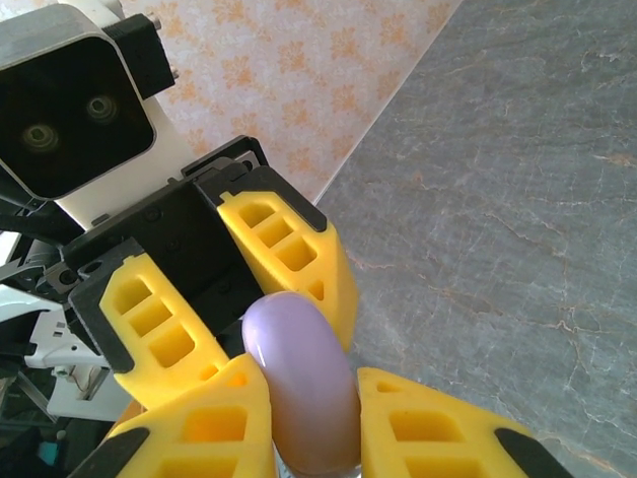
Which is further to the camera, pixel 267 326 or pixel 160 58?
pixel 160 58

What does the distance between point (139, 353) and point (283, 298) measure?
4.6cm

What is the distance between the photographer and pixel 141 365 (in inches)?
4.09

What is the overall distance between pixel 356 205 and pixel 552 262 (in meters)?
0.316

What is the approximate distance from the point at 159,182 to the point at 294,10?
0.580 metres

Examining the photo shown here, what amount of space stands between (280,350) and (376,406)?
0.077 feet

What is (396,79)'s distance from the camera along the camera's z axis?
74.6cm

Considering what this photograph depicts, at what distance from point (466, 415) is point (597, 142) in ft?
1.389

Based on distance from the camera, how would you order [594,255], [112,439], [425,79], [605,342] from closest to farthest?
1. [112,439]
2. [605,342]
3. [594,255]
4. [425,79]

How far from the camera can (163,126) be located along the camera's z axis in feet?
0.481

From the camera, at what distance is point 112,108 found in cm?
11.6

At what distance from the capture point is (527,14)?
0.513 meters

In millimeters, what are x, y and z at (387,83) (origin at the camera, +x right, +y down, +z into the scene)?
(131, -293, 744)

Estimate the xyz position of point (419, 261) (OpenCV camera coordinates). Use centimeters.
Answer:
(12.7, 2.8, 49.9)

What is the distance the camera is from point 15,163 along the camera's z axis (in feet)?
0.359

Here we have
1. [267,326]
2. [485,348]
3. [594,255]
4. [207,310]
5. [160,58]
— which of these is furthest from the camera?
[485,348]

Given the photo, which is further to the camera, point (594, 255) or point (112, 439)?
point (594, 255)

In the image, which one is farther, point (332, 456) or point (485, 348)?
point (485, 348)

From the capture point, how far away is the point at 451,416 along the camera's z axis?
0.068 m

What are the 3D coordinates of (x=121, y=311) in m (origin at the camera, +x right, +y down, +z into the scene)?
(-0.058, 0.021, 0.116)

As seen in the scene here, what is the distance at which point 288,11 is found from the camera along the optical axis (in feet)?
2.039

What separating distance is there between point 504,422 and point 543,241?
0.380m

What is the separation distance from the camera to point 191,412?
0.069 meters
